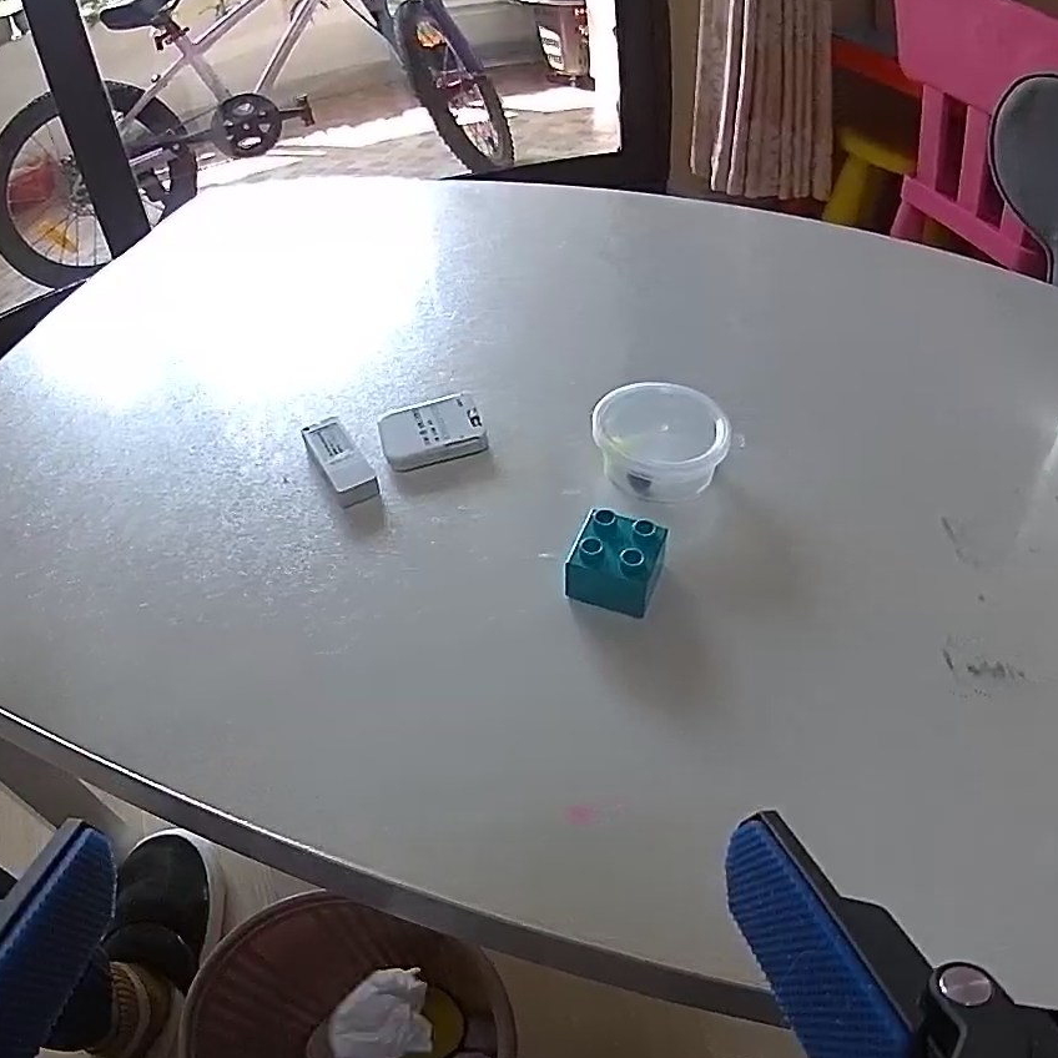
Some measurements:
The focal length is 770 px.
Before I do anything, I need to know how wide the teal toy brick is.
3.3 cm

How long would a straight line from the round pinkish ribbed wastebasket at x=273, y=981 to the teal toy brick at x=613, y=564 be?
41.5 cm

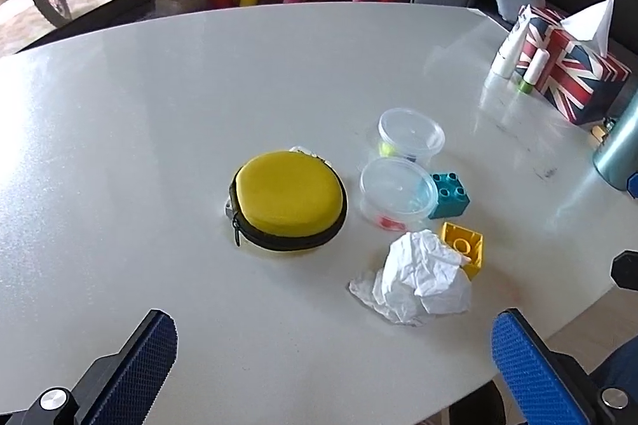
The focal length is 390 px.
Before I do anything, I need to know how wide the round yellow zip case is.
7.6 cm

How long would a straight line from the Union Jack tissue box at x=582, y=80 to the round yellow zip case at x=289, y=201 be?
42.9 cm

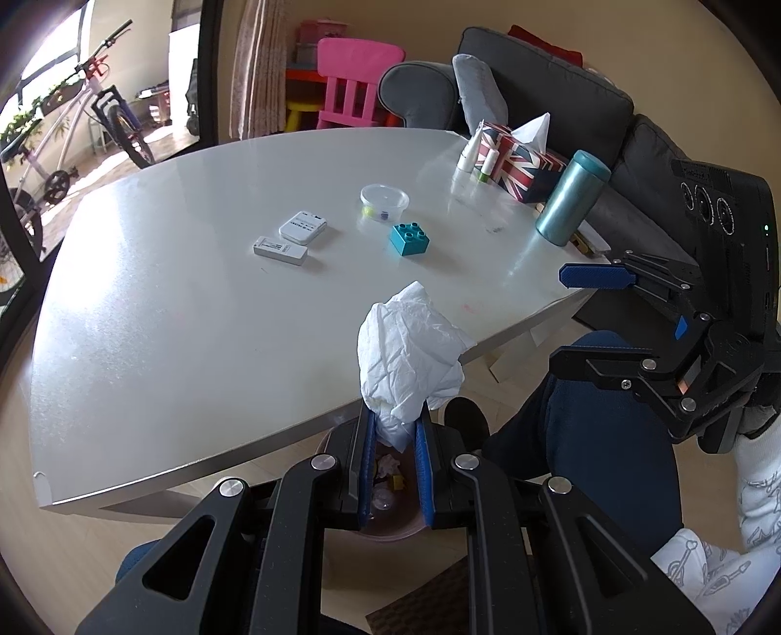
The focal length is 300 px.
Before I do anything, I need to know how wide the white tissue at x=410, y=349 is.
4.3 cm

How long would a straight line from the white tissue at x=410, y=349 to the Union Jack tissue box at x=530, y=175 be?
49.4 cm

